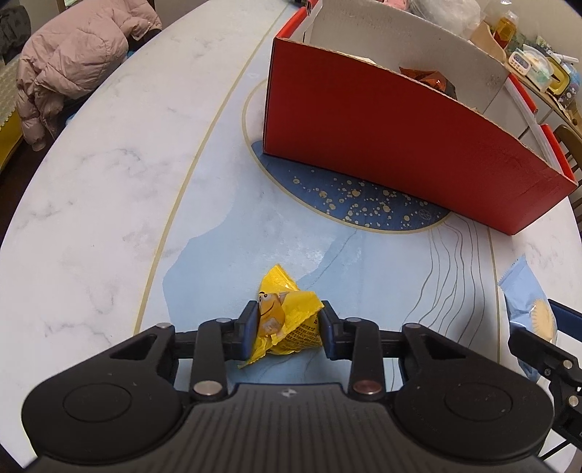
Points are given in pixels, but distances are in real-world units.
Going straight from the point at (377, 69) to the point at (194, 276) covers 171 millimeters.
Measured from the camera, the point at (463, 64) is 244 millimeters away.
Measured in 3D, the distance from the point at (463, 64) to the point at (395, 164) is 235 millimeters.
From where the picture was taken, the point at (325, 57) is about 127 millimeters away.
